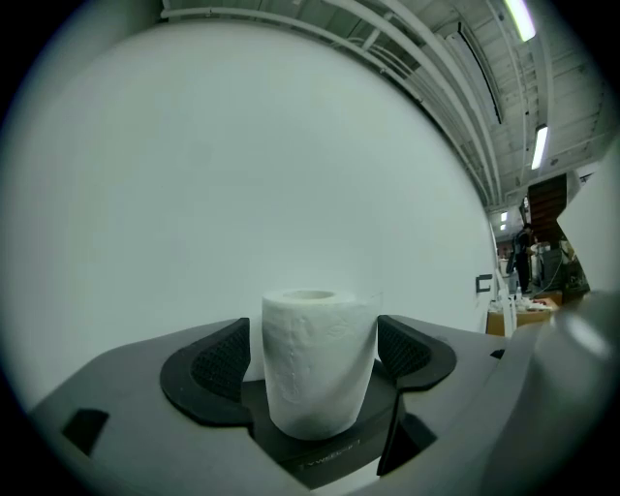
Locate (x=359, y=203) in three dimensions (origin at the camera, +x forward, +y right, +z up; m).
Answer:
(0.168, 0.059, 0.055)

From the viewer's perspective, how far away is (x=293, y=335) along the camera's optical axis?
59 millimetres

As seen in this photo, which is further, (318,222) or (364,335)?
(318,222)

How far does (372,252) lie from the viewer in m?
0.16

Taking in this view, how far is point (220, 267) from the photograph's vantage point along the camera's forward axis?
103 millimetres

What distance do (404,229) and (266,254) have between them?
199 mm

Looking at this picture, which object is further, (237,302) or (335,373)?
(237,302)

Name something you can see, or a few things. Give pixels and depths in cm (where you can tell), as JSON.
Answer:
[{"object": "holder", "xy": [325, 454]}, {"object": "roll", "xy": [320, 363], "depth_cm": 5.9}]

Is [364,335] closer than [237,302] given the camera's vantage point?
Yes

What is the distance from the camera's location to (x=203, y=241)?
100 mm

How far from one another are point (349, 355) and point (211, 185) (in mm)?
156

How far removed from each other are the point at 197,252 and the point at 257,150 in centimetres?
11.1

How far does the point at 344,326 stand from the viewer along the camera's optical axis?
0.06 meters

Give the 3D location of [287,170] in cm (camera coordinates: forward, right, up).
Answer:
(13.5, -2.4, 8.0)

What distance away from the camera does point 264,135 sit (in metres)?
0.13

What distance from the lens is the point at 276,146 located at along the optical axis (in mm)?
134

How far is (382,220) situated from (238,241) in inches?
6.71

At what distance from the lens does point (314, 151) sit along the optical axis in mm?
153
